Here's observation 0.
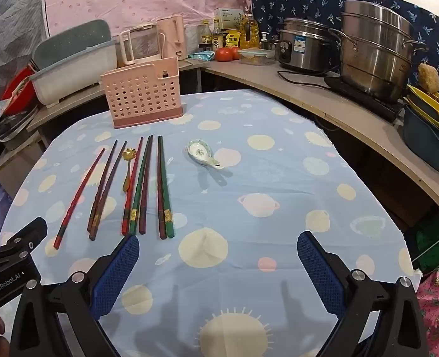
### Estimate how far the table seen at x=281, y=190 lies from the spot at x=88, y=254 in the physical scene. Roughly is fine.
Roughly 27 cm.

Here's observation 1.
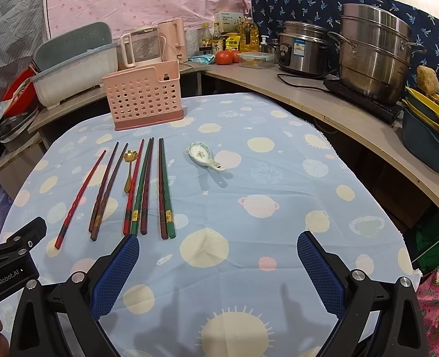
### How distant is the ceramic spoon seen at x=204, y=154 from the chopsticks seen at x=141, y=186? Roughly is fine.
It comes to 12 cm.

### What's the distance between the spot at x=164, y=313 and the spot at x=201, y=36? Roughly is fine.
I'd say 132 cm.

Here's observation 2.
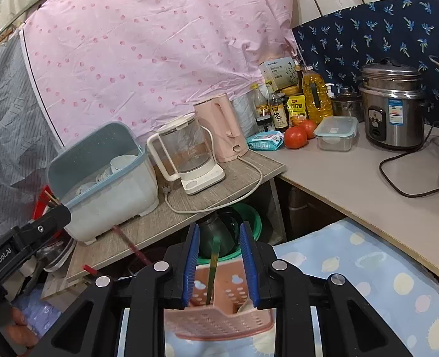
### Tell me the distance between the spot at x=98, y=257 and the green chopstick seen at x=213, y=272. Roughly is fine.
Straight line: 45 cm.

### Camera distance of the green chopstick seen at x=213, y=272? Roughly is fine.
It's roughly 24 cm from the lens.

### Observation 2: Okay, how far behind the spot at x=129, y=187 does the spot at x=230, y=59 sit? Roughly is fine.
The spot at x=230, y=59 is farther by 26 cm.

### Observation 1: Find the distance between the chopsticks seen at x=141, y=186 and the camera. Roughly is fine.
Maybe 28 cm.

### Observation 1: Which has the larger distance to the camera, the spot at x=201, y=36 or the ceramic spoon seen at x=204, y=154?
The spot at x=201, y=36 sits farther back.

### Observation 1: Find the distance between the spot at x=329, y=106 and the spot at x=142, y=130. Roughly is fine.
About 50 cm, straight-line.

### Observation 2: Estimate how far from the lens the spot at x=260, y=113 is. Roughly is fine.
I'd estimate 89 cm.

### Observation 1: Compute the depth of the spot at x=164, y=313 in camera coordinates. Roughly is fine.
It's about 15 cm away.

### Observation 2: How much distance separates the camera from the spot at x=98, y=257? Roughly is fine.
I'd say 48 cm.

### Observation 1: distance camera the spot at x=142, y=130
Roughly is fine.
It's 43 cm away.

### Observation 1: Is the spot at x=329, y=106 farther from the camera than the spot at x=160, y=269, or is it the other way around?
The spot at x=329, y=106 is the more distant one.

